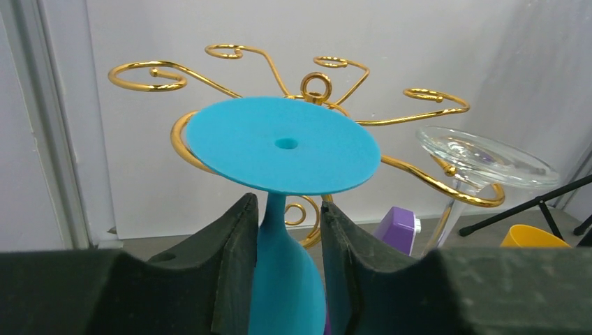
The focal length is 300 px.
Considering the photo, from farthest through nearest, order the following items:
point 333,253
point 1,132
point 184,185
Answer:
point 184,185 → point 1,132 → point 333,253

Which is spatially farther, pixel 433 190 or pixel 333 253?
pixel 433 190

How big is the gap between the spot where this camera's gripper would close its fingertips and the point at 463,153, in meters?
0.091

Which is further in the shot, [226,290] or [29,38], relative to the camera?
[29,38]

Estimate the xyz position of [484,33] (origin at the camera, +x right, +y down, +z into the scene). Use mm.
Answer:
(341, -243, 540)

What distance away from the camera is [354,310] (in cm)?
7.0

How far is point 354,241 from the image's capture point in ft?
0.298

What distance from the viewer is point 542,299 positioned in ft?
0.103

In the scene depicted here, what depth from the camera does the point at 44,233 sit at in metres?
0.396

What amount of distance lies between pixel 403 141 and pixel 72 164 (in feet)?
1.869

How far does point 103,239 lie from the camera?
1.676 feet

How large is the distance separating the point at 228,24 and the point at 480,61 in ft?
1.543

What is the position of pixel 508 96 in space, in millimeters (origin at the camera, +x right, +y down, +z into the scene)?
(449, -151, 630)

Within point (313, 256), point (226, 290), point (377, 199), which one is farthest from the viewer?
point (377, 199)

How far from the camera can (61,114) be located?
39.9 cm

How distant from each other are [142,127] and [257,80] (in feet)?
0.609

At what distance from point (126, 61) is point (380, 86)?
39.8 centimetres

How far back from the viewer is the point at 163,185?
0.499 meters

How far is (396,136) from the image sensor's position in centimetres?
59.6

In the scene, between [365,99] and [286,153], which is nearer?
[286,153]

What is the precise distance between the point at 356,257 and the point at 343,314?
0.067ft

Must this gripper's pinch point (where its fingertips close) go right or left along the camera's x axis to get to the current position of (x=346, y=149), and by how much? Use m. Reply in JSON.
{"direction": "right", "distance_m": 0.023}

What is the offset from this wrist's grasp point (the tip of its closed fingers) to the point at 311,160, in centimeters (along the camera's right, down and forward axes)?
(0.9, -2.1, -4.1)

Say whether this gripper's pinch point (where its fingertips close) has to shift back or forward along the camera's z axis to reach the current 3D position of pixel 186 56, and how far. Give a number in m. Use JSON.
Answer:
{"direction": "forward", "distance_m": 0.269}

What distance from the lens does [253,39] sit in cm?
43.4

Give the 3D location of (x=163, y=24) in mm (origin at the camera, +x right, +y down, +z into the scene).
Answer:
(-174, -189, 391)

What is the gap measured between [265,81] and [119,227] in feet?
1.141
